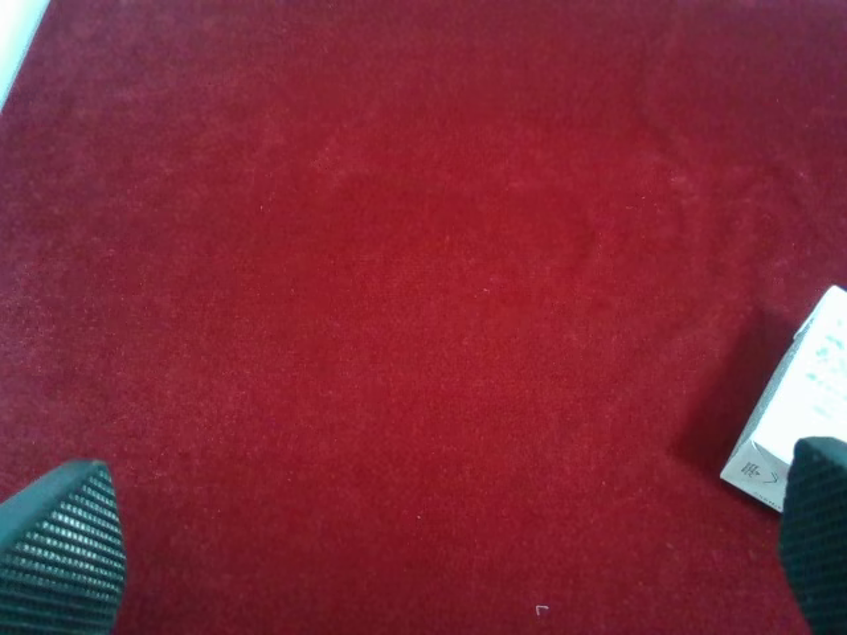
1. How far apart are the fingertips and the white-and-blue carton @ (794,423)? In centimetres, please. Round it.
29 cm
